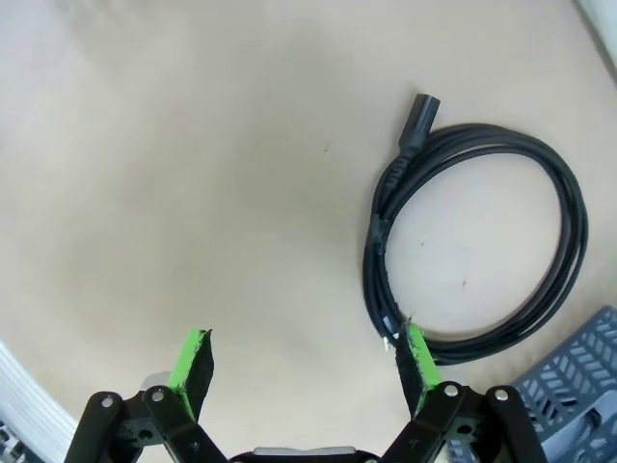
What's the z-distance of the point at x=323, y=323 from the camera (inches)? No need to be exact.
9
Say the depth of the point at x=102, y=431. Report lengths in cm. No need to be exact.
8
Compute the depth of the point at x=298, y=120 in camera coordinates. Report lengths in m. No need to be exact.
0.19
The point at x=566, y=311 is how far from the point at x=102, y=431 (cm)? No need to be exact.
31
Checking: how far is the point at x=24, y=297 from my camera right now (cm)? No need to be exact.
24
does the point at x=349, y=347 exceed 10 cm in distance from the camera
Yes
